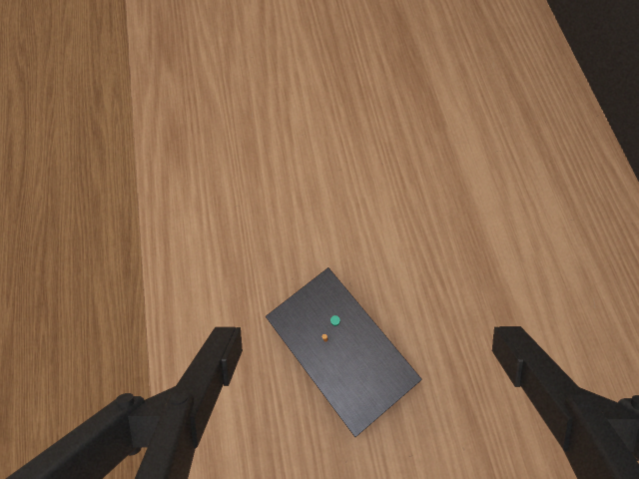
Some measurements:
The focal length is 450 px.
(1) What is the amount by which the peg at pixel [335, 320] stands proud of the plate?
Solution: ~0.7 centimetres
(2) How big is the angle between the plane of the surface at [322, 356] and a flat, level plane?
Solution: ~0 degrees
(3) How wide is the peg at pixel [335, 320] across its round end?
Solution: ~0.9 centimetres
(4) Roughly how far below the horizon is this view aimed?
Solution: ~70 degrees
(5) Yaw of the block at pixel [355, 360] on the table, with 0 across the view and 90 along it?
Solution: ~52 degrees
